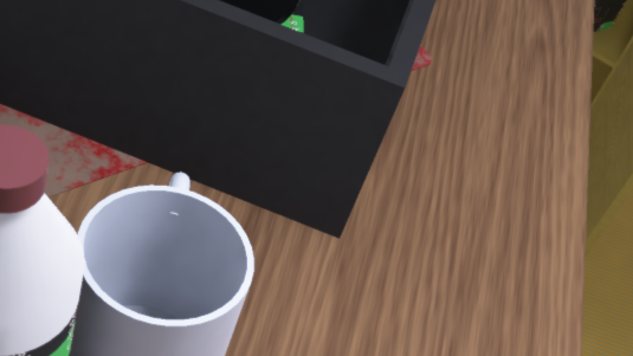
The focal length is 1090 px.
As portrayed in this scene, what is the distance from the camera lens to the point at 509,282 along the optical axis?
2.126 ft

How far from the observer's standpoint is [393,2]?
803 millimetres

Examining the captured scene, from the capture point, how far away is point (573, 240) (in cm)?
68.7

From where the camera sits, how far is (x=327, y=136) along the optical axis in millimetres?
586

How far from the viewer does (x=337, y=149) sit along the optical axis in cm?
59.0

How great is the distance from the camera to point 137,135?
623mm

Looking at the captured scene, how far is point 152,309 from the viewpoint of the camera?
1.844 ft

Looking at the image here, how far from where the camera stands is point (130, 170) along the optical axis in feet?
2.06
